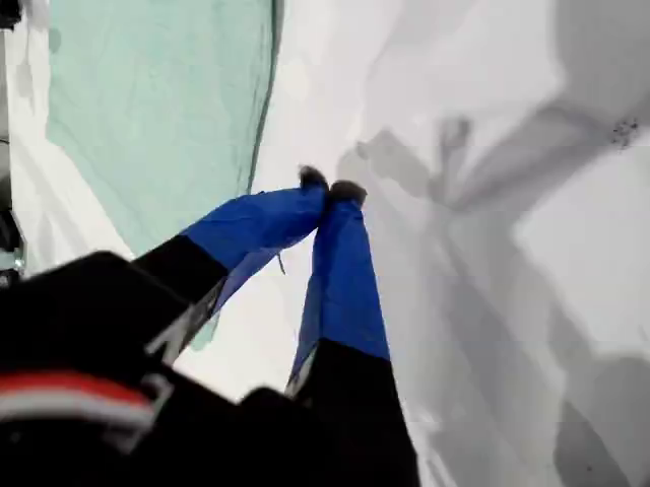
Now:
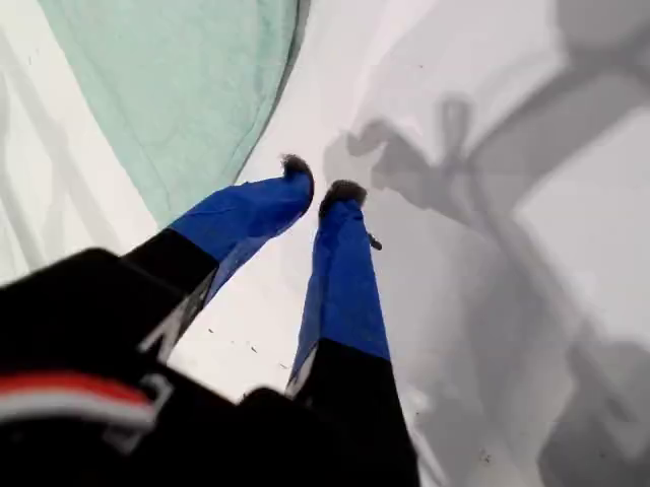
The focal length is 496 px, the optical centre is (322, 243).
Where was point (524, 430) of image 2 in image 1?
[519, 454]
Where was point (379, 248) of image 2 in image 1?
hidden
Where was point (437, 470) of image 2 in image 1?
out of view
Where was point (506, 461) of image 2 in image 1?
out of view
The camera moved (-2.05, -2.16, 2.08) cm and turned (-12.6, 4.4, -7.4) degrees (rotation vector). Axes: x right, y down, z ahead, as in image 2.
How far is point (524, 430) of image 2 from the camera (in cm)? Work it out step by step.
In image 1: (519, 454)
Lens distortion: small
Without the rotation = (519, 454) rotated by (12.6, -4.4, 7.4) degrees = (445, 350)
Shift in y = 350 − 430 = -80 px
Pixels from centre = 350 − 243 = 107 px
Depth = (focal length × move down − pixels from centre × move ahead) ÷ shift = (496 × (-2.16) − 107 × 2.08) ÷ (-80) = (-1071.36 − 222.56) ÷ (-80) = -1293.92 ÷ (-80) = 16.2 cm
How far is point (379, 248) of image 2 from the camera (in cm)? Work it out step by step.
In image 1: hidden, so can't triangulate
Depth ≈ 17.8 cm
